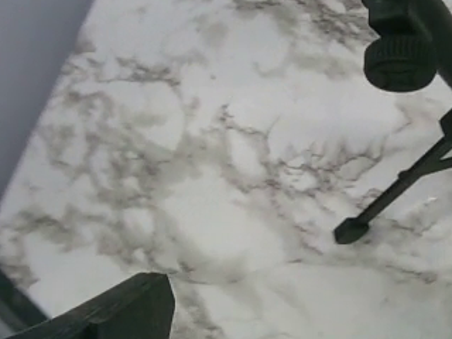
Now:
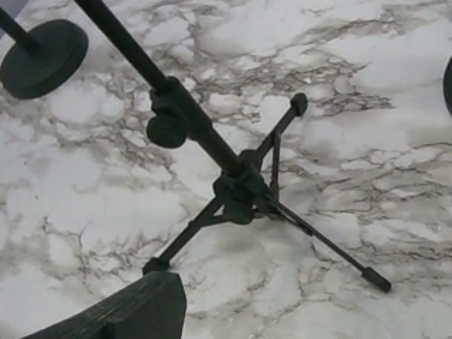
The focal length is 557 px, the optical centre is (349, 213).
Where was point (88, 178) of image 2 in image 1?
[272, 56]
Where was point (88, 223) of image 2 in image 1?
[275, 120]
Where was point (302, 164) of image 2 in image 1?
out of view
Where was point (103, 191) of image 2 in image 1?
[293, 76]
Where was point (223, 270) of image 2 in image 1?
out of view
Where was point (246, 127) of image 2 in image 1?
out of view
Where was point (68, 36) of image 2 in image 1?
out of view
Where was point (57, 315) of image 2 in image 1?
[243, 239]
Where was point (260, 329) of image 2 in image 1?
out of view
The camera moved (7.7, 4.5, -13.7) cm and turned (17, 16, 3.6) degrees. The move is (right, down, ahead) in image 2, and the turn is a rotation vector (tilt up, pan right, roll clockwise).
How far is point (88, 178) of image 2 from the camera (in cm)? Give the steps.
Match in image 1: (272, 56)
Lens distortion: small
With the camera's turn undone = (272, 56) rotated by (-17, -16, -3.6) degrees = (103, 231)
Disparity in y = 231 − 178 = 53 px
Pixels from centre = 231 − 213 = 18 px
Depth = (focal length × move down − pixels from centre × move ahead) ÷ disparity = (557 × 4.5 − 18 × (-13.7)) ÷ 53 = (2506.5 − (-246.6)) ÷ 53 = 2753.1 ÷ 53 = 51.9 cm
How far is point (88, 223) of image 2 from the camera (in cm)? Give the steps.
Match in image 1: (275, 120)
Lens distortion: small
With the camera's turn undone = (275, 120) rotated by (-17, -16, -3.6) degrees = (105, 297)
Disparity in y = 297 − 223 = 74 px
Pixels from centre = 297 − 213 = 84 px
Depth = (focal length × move down − pixels from centre × move ahead) ÷ disparity = (557 × 4.5 − 84 × (-13.7)) ÷ 74 = (2506.5 − (-1150.8)) ÷ 74 = 3657.3 ÷ 74 = 49.4 cm
